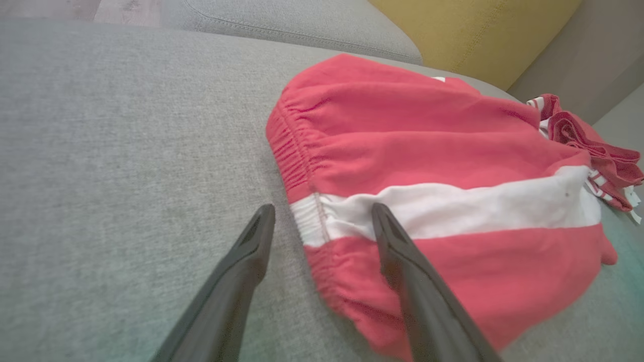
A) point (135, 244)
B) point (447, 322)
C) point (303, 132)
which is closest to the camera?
point (447, 322)

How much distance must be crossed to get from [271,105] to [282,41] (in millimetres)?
322

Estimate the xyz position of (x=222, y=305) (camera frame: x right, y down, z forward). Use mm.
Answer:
(-25, 29, 62)

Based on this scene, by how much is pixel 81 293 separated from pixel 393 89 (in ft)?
0.51

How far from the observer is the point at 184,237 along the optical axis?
0.313 feet

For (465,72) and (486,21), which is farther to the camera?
(465,72)

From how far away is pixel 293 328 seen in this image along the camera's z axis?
0.09m

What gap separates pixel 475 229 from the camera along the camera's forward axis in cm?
10.5

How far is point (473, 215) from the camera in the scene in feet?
0.35

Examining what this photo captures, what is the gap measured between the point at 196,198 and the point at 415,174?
0.10 m

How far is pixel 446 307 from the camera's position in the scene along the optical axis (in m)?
0.06

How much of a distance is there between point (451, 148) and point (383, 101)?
0.142 feet

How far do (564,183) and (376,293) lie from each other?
11.7 centimetres

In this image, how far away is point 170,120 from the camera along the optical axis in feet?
0.43

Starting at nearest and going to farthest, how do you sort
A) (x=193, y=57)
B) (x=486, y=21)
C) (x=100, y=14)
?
1. (x=193, y=57)
2. (x=486, y=21)
3. (x=100, y=14)

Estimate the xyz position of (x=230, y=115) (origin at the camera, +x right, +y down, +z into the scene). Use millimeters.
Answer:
(-55, -46, 147)

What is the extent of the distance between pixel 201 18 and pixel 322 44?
20.3 centimetres

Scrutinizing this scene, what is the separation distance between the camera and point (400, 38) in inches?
22.68

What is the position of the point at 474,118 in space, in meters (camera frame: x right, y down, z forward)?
(0.094, -0.045, 0.149)

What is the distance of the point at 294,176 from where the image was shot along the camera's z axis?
0.11 meters

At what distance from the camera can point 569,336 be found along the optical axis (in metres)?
0.13

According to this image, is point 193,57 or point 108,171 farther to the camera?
point 193,57

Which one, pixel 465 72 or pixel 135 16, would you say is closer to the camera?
pixel 465 72
